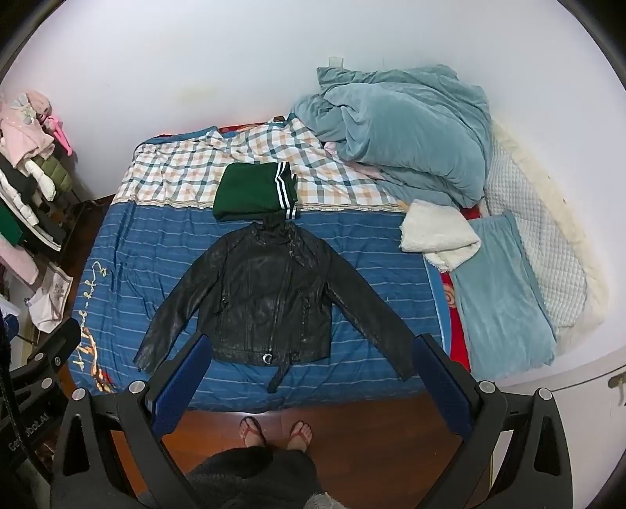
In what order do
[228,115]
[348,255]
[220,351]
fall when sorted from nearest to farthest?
[220,351] < [348,255] < [228,115]

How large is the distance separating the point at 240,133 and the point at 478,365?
1298mm

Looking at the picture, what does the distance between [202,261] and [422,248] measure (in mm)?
652

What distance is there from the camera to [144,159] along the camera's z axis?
87.1 centimetres

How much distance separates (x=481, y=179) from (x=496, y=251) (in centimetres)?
26.9

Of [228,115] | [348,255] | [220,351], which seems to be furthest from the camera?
[228,115]

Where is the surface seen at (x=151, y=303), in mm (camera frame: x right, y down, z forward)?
(-461, 115, 564)

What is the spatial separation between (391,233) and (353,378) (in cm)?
45.9

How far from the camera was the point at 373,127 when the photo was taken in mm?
663

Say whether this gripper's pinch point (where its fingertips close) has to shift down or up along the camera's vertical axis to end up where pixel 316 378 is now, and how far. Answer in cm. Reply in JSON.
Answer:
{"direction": "down", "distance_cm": 22.3}

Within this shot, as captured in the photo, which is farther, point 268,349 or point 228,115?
point 228,115

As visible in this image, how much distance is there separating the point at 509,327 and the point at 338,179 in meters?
0.757

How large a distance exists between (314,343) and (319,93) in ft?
3.553

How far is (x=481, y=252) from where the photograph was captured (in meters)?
0.646

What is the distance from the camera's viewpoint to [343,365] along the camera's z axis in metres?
0.515

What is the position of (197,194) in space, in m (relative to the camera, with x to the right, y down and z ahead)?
(-0.425, -0.254, 0.787)

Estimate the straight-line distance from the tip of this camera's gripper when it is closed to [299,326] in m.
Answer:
0.448

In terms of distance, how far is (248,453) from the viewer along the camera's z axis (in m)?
0.468

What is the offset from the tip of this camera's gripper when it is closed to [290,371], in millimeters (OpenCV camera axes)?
(-52, 207, 373)

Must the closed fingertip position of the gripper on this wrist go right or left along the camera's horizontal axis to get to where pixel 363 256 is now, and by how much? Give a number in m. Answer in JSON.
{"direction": "right", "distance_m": 0.144}

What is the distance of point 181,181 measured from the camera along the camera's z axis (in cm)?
82.3

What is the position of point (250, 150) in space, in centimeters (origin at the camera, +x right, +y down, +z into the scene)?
(-26.5, -47.6, 90.9)

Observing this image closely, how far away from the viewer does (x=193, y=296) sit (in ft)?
1.891

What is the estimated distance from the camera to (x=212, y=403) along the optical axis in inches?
18.84

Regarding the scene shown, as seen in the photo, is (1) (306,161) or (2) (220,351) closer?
(2) (220,351)

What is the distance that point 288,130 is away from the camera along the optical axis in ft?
2.989

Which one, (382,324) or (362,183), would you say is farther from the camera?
(362,183)
